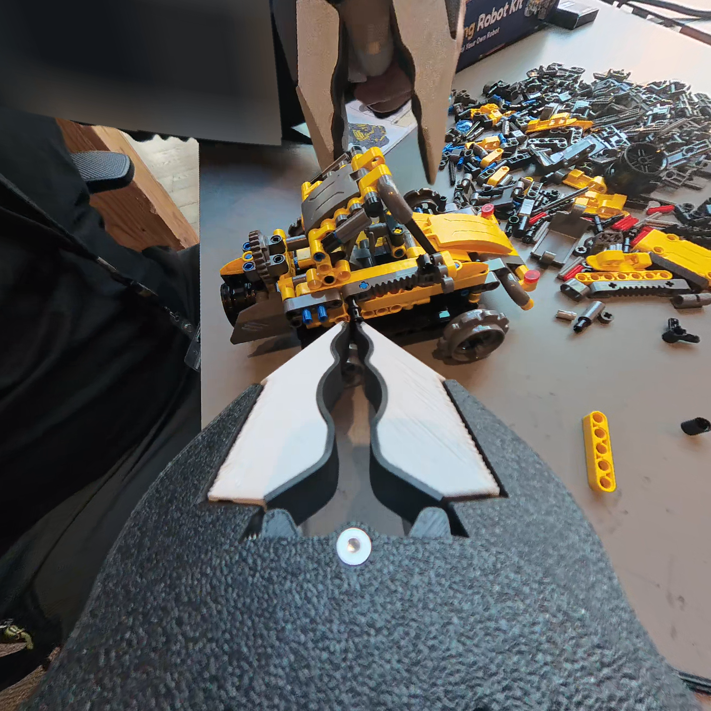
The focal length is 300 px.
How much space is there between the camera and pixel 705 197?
22.7 centimetres

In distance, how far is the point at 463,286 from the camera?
0.17 metres

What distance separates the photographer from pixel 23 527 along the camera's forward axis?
9.23 inches

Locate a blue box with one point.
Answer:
[500, 30]

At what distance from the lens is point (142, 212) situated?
3.047 ft

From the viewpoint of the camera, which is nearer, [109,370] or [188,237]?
[109,370]

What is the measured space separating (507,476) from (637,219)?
0.26m

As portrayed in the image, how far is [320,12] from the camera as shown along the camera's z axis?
0.16 m

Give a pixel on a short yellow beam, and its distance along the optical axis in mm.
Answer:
[599, 456], 148 mm

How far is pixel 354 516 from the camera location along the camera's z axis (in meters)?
0.15

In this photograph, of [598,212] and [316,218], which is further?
[598,212]

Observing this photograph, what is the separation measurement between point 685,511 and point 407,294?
6.51 inches

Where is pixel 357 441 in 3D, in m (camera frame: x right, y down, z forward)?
(0.001, 0.050, 0.173)

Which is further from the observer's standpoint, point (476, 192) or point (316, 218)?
point (476, 192)

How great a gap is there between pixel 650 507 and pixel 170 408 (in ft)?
1.20

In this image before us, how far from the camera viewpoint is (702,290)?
187mm

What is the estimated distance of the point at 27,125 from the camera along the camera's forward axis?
0.23 meters

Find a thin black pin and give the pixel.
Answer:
(356,312)

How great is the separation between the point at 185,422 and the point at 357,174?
28.1 centimetres

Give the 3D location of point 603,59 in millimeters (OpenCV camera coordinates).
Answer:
(284, -341, 343)
